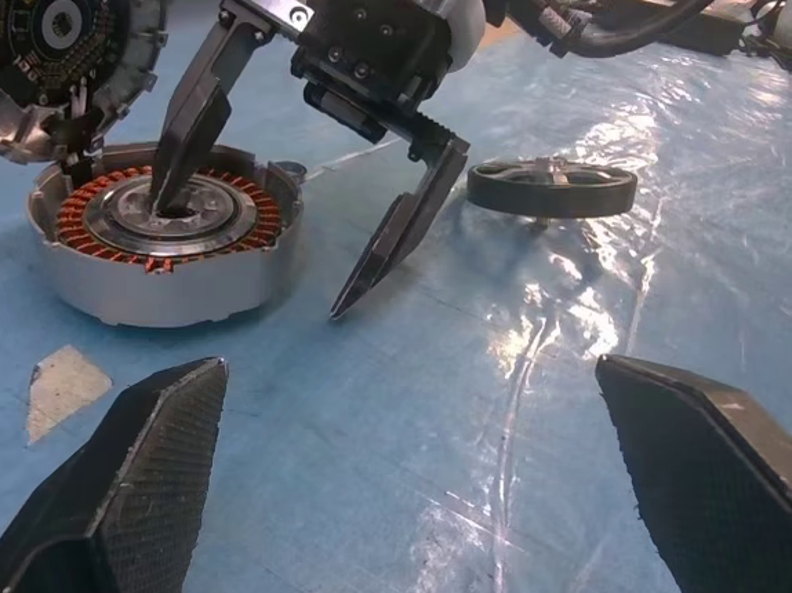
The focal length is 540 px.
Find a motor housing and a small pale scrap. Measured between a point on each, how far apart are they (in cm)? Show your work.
Motor housing: at (166, 246), depth ~ 17.8 cm
Small pale scrap: at (66, 388), depth ~ 16.7 cm
Difference in the image plane ~ 5.3 cm
Depth difference = 17.8 - 16.7 = 1.1 cm
Straight-line distance = sqrt(difference in the image plane**2 + depth difference**2) = sqrt(5.3**2 + 1.1**2) = 5.4 cm
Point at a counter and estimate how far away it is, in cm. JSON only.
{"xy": [489, 444], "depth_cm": 16.8}
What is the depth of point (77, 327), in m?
0.19
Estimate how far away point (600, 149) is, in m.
0.39
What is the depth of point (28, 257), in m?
0.21
